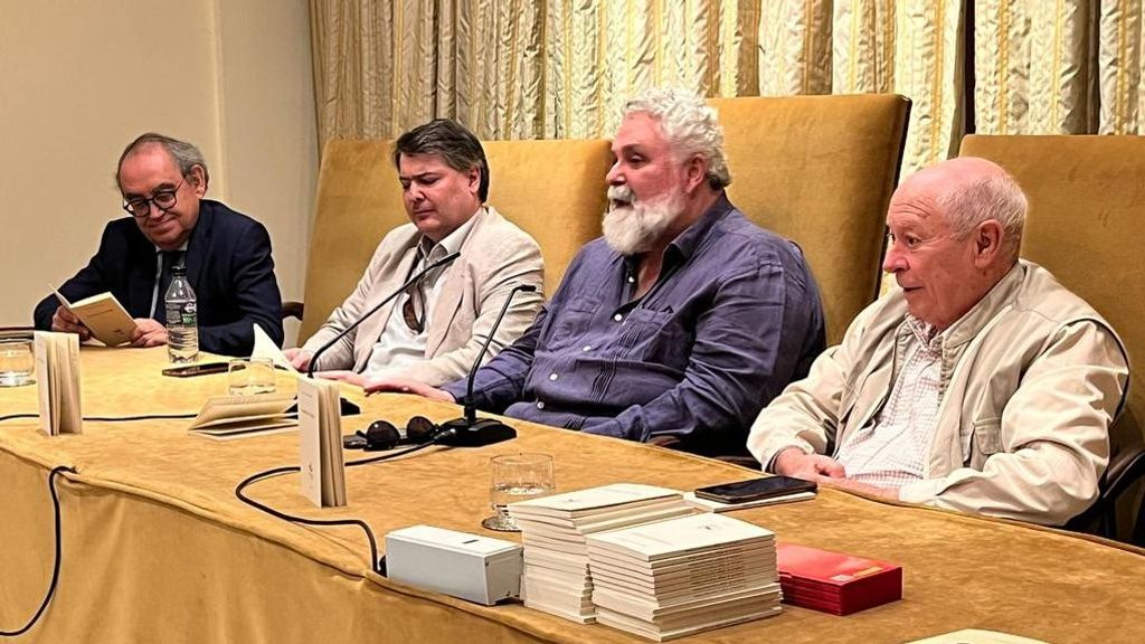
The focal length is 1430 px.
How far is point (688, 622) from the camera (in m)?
1.327
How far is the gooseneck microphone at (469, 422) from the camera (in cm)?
222.7
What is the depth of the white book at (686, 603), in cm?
133.1
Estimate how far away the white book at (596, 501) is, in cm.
147.5
